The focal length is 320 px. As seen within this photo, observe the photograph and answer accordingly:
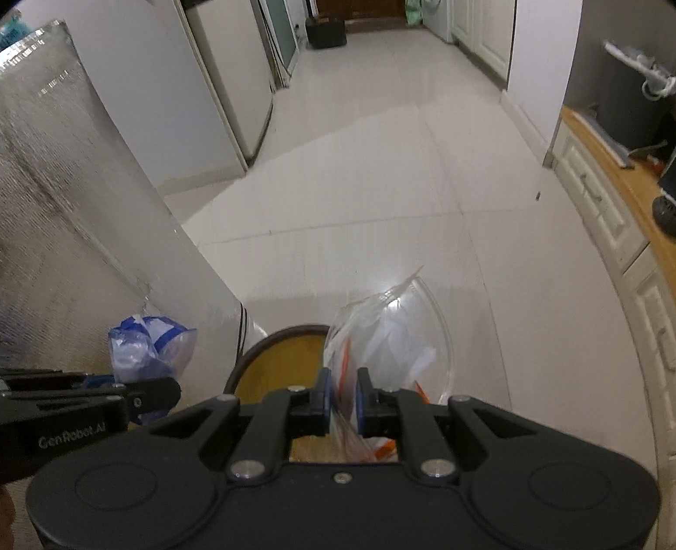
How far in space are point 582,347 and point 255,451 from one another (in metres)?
0.827

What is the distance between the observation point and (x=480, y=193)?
35.83 inches

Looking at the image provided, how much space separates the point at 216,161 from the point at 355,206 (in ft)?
1.772

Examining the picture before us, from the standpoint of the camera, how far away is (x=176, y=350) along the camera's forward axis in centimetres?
18.8

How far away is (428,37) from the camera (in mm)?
1820

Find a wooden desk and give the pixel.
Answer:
[618,176]

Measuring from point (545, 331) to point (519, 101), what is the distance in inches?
37.54

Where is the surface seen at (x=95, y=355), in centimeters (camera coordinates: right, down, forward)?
(-28.5, 8.8, 29.4)

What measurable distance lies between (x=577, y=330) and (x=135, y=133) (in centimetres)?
147.3

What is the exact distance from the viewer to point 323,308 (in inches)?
30.64

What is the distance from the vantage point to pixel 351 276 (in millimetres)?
815

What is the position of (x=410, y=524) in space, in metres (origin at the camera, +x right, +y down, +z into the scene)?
(0.011, 0.039, 0.039)

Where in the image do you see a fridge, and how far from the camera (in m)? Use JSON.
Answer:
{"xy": [234, 93], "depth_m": 0.945}

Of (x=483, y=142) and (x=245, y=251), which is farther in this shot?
(x=483, y=142)

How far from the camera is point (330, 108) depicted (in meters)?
1.305

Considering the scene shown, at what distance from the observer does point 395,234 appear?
86.6 centimetres

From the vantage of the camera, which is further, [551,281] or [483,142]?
[483,142]

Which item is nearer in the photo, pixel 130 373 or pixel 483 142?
pixel 130 373

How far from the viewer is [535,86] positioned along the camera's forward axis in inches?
34.14
